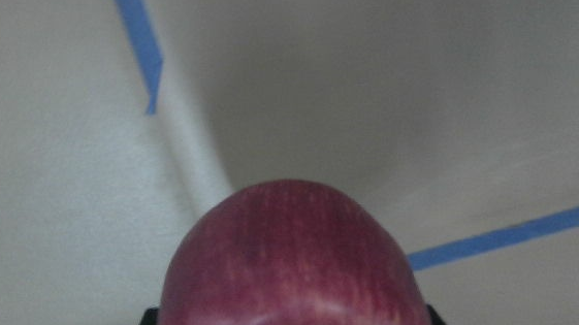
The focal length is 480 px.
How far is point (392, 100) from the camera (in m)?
0.19
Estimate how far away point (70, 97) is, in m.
0.19
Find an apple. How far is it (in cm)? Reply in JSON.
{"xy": [293, 301], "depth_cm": 11.7}
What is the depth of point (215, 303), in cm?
12.0
